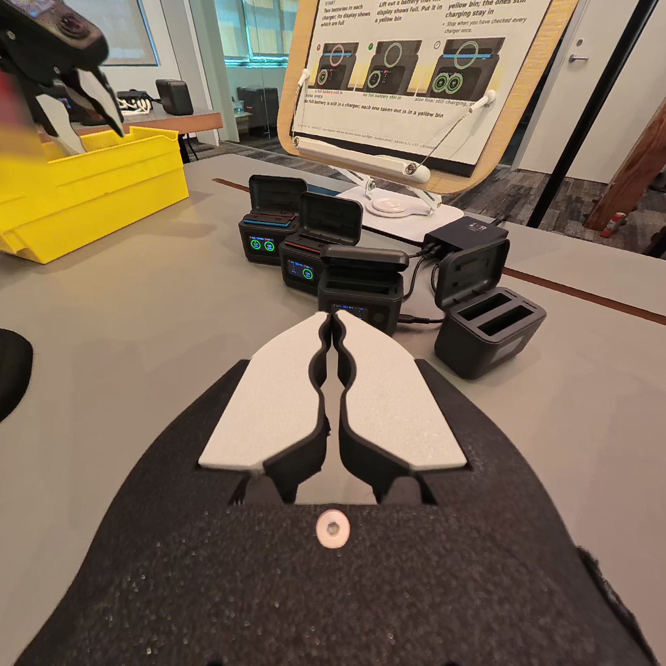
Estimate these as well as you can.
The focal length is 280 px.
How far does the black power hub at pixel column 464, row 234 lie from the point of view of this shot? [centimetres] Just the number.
37.8
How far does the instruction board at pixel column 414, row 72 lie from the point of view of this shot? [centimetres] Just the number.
31.1
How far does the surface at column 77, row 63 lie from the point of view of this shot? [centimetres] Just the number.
28.5
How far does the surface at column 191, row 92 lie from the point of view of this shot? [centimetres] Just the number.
346.5
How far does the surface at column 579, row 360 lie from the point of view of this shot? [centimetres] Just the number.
25.5
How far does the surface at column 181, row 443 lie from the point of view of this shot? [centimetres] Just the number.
6.8
